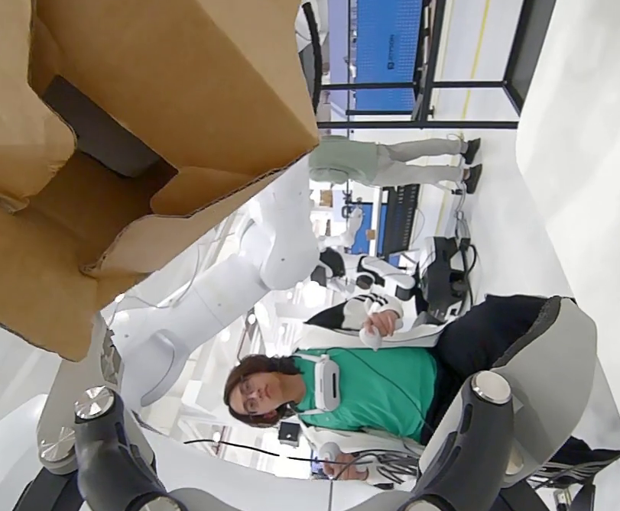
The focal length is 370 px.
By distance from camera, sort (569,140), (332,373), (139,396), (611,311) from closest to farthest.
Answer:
1. (611,311)
2. (569,140)
3. (139,396)
4. (332,373)

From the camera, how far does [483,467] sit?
0.07 m

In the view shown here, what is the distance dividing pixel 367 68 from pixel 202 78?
151.89 inches

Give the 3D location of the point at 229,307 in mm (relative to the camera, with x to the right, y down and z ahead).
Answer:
(-131, 81, 570)

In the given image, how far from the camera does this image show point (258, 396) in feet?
3.75

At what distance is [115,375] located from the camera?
0.11 metres

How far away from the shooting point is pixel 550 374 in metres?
0.09

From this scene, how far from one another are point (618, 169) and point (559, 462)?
2.818ft

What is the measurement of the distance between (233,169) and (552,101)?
1.311 ft

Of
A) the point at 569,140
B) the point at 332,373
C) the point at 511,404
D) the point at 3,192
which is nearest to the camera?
the point at 511,404

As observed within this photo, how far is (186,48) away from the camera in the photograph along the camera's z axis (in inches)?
3.59

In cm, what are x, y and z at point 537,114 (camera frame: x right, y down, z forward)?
(25.2, -16.0, 41.4)

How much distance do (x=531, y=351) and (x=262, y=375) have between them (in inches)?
45.39

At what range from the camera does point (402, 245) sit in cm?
348.2

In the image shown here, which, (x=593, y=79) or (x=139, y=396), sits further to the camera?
(x=139, y=396)

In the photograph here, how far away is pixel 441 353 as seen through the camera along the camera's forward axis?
1.14 m

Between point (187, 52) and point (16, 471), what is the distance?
1.307ft

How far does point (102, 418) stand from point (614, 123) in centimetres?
36.1

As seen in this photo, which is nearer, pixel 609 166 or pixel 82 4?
pixel 82 4

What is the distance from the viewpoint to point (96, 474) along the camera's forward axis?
67mm

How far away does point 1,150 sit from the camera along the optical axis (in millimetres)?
99

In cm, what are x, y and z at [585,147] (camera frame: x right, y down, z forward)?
(23.6, -9.4, 31.4)

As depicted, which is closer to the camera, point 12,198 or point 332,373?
point 12,198
